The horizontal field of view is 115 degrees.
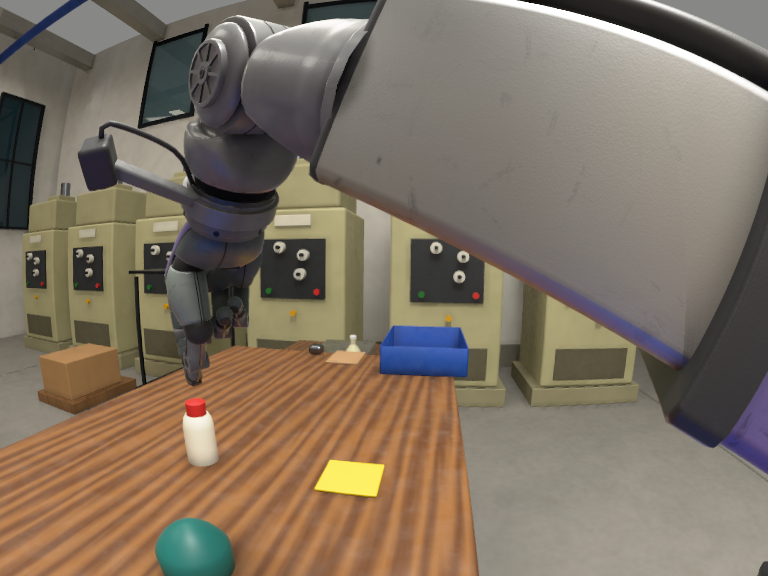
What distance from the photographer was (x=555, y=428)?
9.019ft

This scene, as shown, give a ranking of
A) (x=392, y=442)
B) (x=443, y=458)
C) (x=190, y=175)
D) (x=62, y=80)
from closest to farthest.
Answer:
1. (x=190, y=175)
2. (x=443, y=458)
3. (x=392, y=442)
4. (x=62, y=80)

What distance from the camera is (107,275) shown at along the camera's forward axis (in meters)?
3.782

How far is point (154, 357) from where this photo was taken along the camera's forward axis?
3.757 metres

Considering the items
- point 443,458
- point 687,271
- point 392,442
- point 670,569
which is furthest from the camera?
point 670,569

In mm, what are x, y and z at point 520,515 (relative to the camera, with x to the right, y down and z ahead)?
(723, 1205, 1701)

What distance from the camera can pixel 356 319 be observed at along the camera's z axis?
396.2 centimetres

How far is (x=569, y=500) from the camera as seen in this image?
177.1 cm

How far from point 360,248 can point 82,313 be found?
3724mm

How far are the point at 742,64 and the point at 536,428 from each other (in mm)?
3167

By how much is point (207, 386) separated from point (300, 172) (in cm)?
261.5

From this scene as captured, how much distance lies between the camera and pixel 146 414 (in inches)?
38.61

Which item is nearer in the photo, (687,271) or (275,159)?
(687,271)

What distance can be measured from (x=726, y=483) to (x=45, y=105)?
10.588 m

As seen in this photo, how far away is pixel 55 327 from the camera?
401.0 centimetres

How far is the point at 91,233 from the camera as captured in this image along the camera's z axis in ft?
12.341

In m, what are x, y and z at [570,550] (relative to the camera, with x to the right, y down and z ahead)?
(0.876, 1.232, 1.361)

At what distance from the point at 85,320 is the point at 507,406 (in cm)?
505.3

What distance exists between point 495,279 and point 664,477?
2105 millimetres

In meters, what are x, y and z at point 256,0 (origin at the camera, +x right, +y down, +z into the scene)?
(-2.047, -4.617, 4.727)

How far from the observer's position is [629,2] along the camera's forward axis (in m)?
0.086

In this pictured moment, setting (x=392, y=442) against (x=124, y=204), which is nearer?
(x=392, y=442)

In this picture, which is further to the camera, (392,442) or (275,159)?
(392,442)
